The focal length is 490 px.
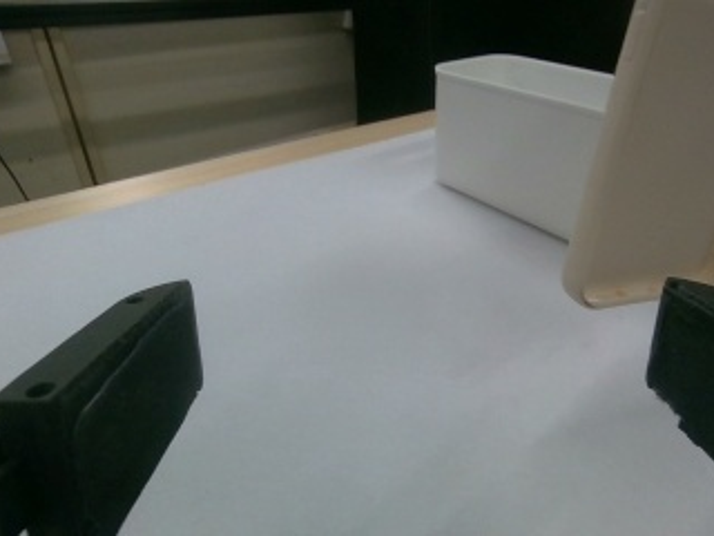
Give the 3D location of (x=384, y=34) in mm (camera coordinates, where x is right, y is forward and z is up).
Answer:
(77, 1323, 640)

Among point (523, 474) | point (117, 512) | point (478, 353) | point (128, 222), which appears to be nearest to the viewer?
point (117, 512)

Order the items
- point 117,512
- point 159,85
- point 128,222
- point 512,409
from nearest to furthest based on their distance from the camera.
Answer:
point 117,512 → point 512,409 → point 128,222 → point 159,85

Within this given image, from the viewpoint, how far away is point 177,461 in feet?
0.65

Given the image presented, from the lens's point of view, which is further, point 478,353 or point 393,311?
point 393,311

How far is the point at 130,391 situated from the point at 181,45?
5.081 feet

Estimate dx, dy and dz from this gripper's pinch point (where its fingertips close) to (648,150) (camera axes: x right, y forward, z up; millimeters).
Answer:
(89, 53, 49)

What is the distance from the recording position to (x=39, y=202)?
431mm

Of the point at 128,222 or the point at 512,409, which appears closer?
the point at 512,409

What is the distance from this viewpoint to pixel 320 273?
1.005 ft

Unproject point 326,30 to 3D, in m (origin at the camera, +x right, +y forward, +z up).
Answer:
(-0.102, 1.656, 0.813)

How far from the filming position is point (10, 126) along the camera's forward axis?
1.23m

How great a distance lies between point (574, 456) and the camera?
0.649 feet

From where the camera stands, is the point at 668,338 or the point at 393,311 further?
the point at 393,311

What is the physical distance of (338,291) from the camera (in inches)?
11.43

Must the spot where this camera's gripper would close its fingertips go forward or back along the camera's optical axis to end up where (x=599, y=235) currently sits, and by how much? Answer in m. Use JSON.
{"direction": "forward", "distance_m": 0.062}

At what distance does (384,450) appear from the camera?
0.20 m

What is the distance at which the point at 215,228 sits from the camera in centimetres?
35.0

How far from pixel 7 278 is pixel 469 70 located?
36.3 cm

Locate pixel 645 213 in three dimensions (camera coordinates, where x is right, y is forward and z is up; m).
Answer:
(0.110, 0.179, 0.021)

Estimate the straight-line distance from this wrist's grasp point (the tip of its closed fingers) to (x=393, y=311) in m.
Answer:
0.16

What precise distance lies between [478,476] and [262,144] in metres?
1.64

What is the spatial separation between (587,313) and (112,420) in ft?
0.88

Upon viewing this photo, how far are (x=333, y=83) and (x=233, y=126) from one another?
1.363 ft

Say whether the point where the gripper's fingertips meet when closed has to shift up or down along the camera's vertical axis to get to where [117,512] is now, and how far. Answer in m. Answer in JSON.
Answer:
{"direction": "down", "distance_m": 0.026}

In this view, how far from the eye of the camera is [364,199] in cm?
39.0

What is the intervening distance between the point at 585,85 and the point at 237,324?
0.31 m
